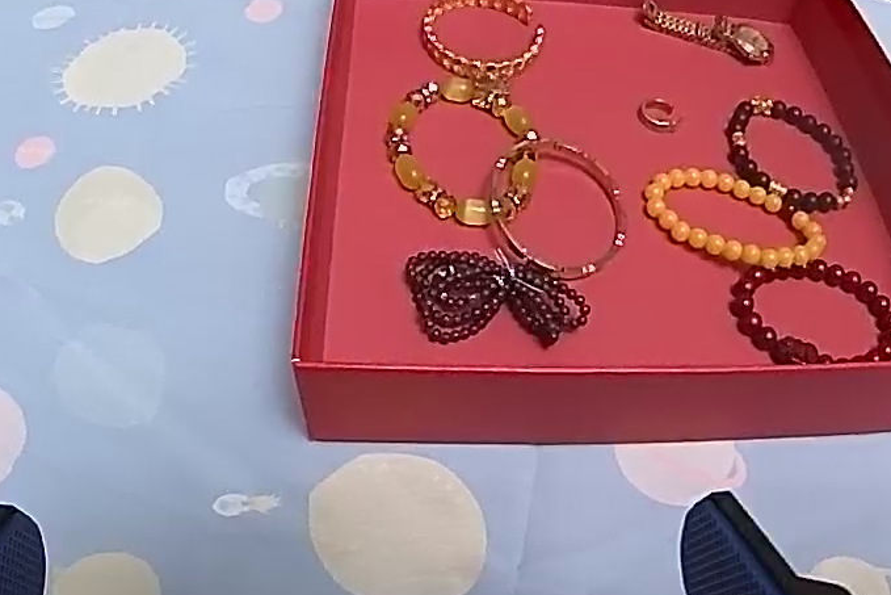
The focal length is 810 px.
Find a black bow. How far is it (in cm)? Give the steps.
Location: (459, 290)
Opposite edges: (413, 296), (585, 300)
Span in pixels = sqrt((585 - 413)^2 + (300 - 296)^2) = 172 px
Real span: about 5.8 cm
Depth = focal length * real span / span in pixels = 810 * 5.8 / 172 = 27.3 cm
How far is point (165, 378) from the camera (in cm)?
26.1
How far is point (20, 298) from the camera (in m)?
0.283
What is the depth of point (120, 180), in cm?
31.6
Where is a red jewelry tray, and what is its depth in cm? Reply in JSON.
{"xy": [591, 89], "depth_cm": 34.0}
